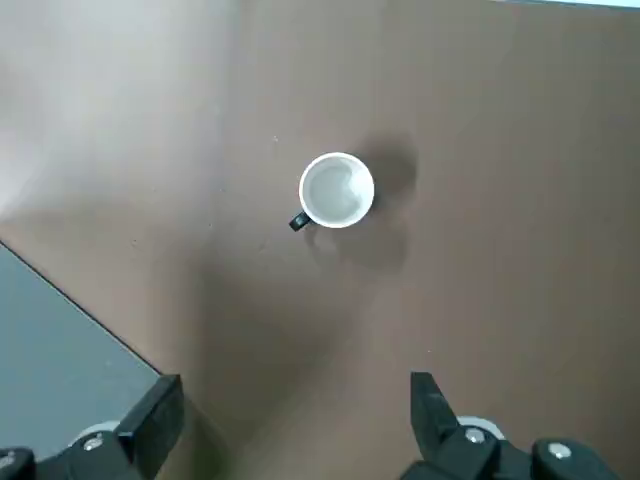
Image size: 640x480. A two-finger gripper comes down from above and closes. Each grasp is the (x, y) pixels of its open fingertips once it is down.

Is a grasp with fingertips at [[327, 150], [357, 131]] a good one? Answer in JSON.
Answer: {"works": false, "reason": "finger_hits_object"}

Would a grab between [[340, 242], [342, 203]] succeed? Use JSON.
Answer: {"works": true}

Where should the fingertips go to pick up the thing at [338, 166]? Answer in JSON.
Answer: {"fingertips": [[311, 156], [333, 188]]}

